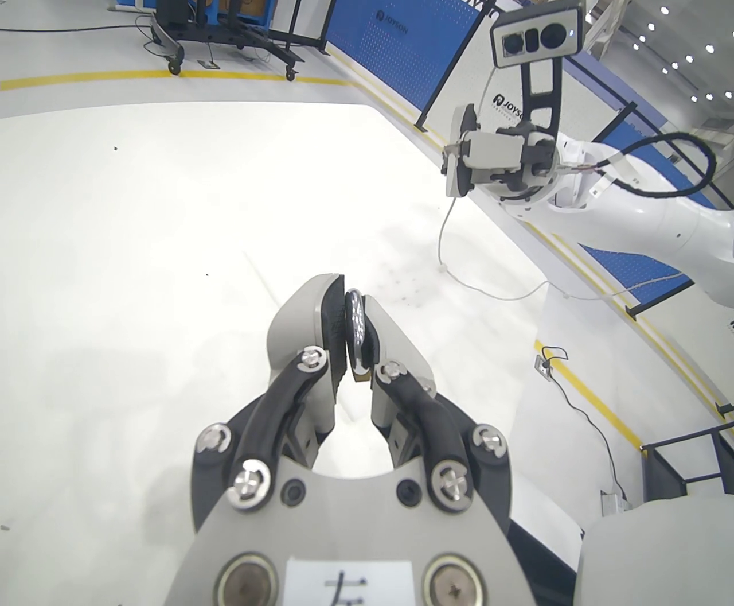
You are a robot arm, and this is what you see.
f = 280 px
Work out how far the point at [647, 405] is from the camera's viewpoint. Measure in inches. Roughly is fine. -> 81
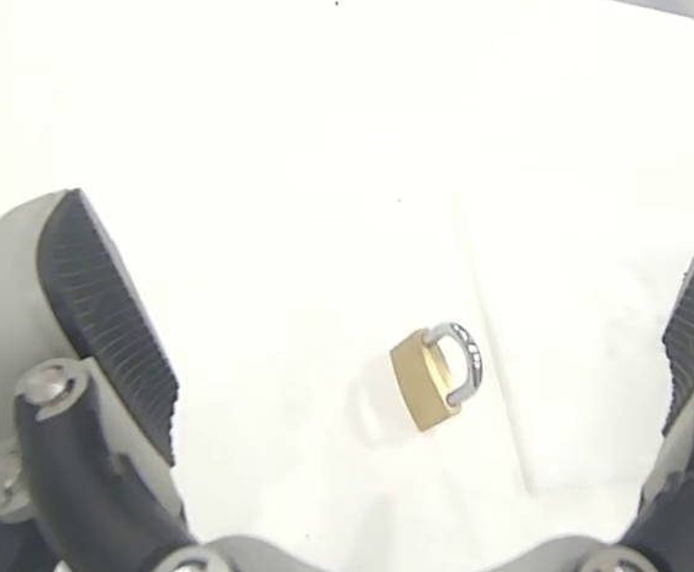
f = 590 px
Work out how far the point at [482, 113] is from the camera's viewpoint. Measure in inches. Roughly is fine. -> 17
